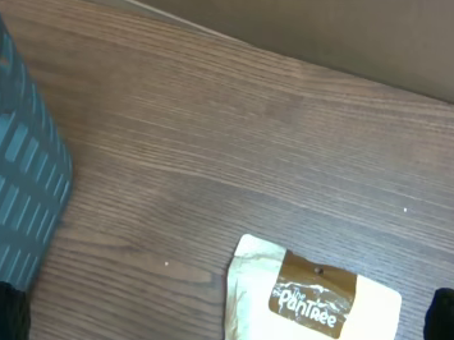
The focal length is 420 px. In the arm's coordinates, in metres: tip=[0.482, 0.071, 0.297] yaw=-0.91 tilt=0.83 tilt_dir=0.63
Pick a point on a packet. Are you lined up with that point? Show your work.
Packet: at (311, 317)
Where the gripper would land, going straight down: (209, 321)
Gap right in the picture ≈ 0.087 m
Gap up in the picture ≈ 0.003 m
Picture right, in the arm's axes = (cos(yaw), sin(yaw)) = (cos(-0.91), sin(-0.91)) = (0.614, -0.790)
Picture up, in the arm's axes = (-sin(yaw), cos(yaw)) = (0.790, 0.614)
Move = gap right × picture right + gap up × picture up = 0.087 × (0.614, -0.790) + 0.003 × (0.790, 0.614) = (0.056, -0.067) m
Goal = tip + move = (0.482, 0.071) + (0.056, -0.067) = (0.538, 0.004) m
Length of the move = √(0.056² + (-0.067)²) = 0.087 m
Lined up (within 0.02 m)? 0.087 ≥ 0.02, so no
